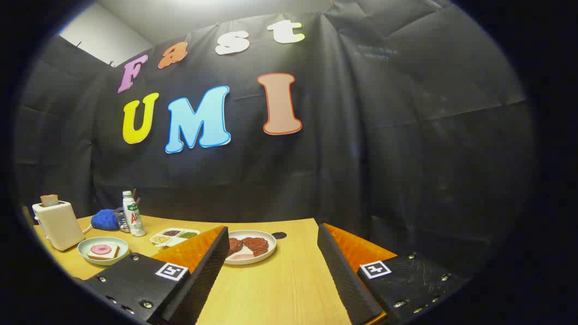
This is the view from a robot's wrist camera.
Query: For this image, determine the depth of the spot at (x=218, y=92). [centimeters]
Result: 59.2
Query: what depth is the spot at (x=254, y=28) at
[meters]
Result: 0.507
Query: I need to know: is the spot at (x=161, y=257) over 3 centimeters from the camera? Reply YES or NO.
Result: YES
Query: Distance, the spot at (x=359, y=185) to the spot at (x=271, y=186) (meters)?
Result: 0.289
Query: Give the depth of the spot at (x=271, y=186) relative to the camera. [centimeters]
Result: 58.6
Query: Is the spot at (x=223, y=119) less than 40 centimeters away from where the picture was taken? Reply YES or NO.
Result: NO
